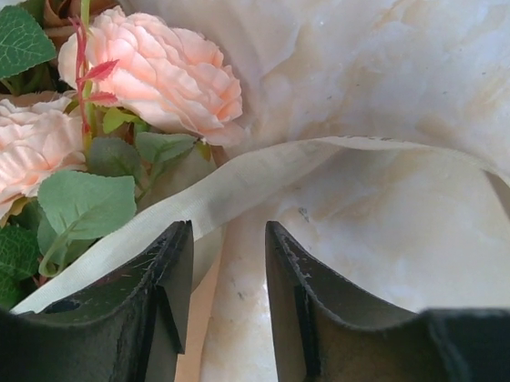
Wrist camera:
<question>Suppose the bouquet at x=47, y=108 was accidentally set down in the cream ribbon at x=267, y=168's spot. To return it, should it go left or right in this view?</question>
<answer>Left</answer>
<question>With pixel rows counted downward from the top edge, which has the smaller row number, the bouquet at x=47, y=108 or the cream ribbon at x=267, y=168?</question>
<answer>The bouquet</answer>
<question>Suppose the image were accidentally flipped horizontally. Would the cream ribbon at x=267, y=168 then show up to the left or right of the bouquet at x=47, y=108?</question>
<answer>Left</answer>
